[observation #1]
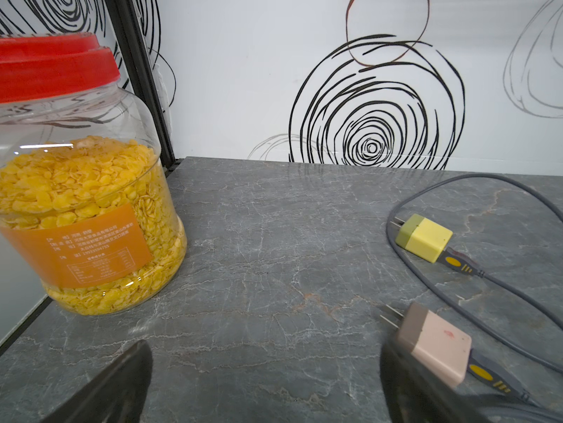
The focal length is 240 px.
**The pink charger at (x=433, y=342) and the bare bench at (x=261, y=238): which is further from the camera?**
Checking the pink charger at (x=433, y=342) against the bare bench at (x=261, y=238), the farther from the camera turns out to be the bare bench.

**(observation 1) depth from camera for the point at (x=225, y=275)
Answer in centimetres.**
The camera is separated from the point at (x=225, y=275) by 25.9 centimetres.

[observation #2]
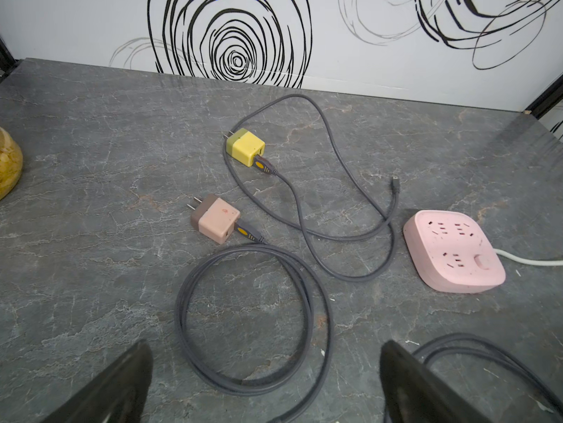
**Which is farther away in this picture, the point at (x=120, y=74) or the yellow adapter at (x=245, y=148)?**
Between the point at (x=120, y=74) and the yellow adapter at (x=245, y=148), the one lying at greater depth is the point at (x=120, y=74).

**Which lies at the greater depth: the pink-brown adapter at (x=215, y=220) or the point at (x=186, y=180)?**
Between the pink-brown adapter at (x=215, y=220) and the point at (x=186, y=180), the more distant from the lens is the point at (x=186, y=180).

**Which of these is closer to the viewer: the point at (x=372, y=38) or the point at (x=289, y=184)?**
Checking the point at (x=372, y=38) against the point at (x=289, y=184), the one with less depth is the point at (x=289, y=184).

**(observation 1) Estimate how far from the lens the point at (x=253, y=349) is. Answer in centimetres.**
From where the picture was taken, the point at (x=253, y=349) is about 20.2 centimetres away.

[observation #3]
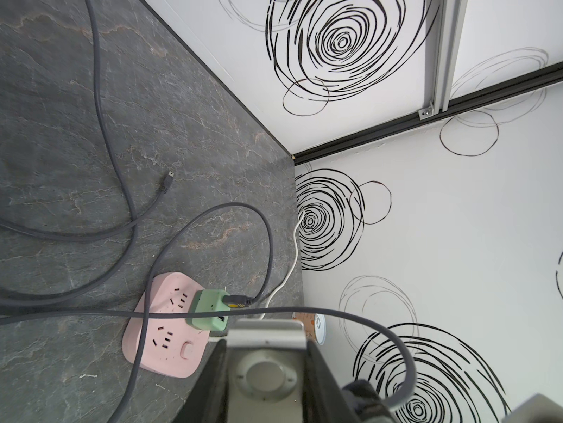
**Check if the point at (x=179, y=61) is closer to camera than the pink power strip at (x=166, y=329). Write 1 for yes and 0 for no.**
0

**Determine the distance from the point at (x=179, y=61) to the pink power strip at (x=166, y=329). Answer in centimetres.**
Between the point at (x=179, y=61) and the pink power strip at (x=166, y=329), the distance is 38.8 centimetres.

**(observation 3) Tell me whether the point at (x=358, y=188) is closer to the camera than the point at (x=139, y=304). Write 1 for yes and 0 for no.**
0

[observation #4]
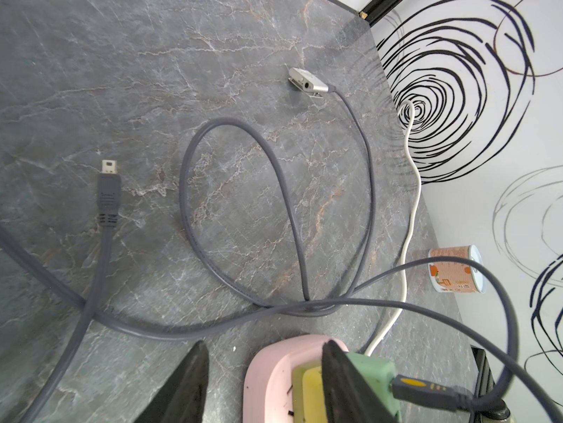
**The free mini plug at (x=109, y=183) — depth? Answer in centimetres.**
The distance between the camera and the free mini plug at (x=109, y=183) comes out to 13.8 centimetres.

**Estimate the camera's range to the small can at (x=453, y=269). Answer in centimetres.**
The range from the camera to the small can at (x=453, y=269) is 41.4 centimetres.

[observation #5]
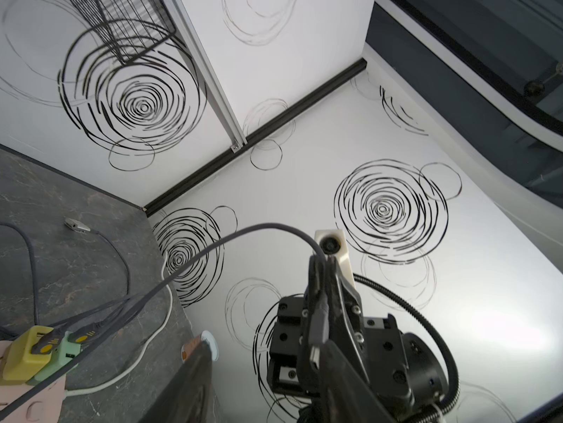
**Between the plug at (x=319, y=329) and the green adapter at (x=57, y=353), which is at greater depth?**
Between the plug at (x=319, y=329) and the green adapter at (x=57, y=353), the more distant from the lens is the green adapter.

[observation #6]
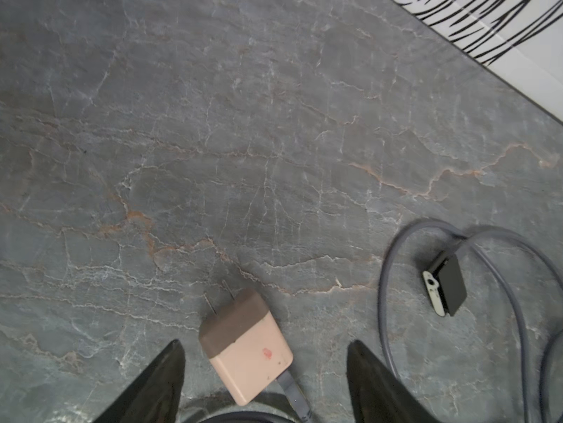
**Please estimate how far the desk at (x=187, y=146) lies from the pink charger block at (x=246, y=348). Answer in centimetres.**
The desk at (x=187, y=146) and the pink charger block at (x=246, y=348) sit about 13.0 centimetres from each other.

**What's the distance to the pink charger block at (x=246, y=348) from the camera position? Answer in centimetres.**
Relative to the camera, the pink charger block at (x=246, y=348) sits at a depth of 13.4 centimetres.

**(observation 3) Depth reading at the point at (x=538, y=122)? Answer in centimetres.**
The camera is separated from the point at (x=538, y=122) by 58.7 centimetres.

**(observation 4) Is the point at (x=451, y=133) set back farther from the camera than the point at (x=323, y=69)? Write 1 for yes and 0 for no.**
1

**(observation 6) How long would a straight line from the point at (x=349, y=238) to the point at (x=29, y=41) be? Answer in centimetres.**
The distance from the point at (x=349, y=238) to the point at (x=29, y=41) is 25.7 centimetres.

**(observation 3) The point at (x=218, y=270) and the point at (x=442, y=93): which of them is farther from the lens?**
Of the point at (x=218, y=270) and the point at (x=442, y=93), the camera is farther from the point at (x=442, y=93).

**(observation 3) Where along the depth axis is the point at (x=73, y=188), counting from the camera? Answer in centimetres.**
The point at (x=73, y=188) lies at roughly 22.4 centimetres from the camera.

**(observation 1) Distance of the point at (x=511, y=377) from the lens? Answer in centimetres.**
The scene depth at the point at (x=511, y=377) is 19.2 centimetres.

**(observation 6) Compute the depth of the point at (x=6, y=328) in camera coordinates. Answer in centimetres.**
The photo places the point at (x=6, y=328) at a depth of 12.0 centimetres.

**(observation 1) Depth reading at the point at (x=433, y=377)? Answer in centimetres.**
The camera sees the point at (x=433, y=377) at a depth of 7.5 centimetres.

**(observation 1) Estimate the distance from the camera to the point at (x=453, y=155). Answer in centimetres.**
The estimated depth of the point at (x=453, y=155) from the camera is 47.8 centimetres.

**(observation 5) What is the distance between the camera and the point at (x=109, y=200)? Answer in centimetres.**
The distance between the lens and the point at (x=109, y=200) is 63.9 centimetres.

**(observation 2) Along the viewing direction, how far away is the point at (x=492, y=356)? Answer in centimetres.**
Measured from the camera, the point at (x=492, y=356) is 27.0 centimetres away.

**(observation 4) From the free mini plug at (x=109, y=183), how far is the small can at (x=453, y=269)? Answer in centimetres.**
The distance of the free mini plug at (x=109, y=183) from the small can at (x=453, y=269) is about 49.2 centimetres.

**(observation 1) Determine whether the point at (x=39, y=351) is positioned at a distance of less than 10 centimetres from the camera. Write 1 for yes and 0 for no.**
0

